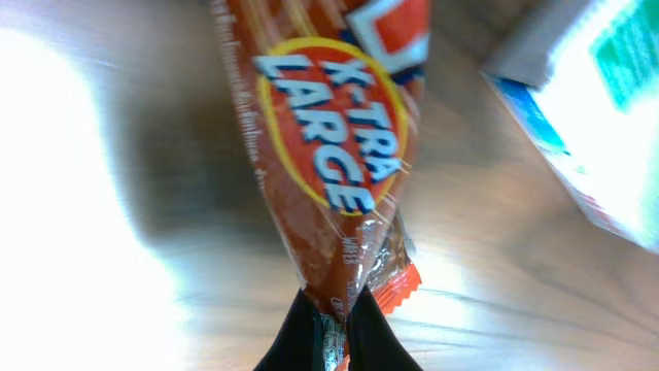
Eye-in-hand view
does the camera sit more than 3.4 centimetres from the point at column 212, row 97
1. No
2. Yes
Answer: 2.
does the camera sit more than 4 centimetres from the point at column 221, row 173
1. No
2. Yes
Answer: 2.
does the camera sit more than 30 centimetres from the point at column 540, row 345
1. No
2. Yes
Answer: 1.
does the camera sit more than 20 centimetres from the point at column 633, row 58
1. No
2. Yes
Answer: 1.
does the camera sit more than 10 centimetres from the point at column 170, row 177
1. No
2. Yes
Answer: 1.
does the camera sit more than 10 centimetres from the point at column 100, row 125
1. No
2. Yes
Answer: 1.
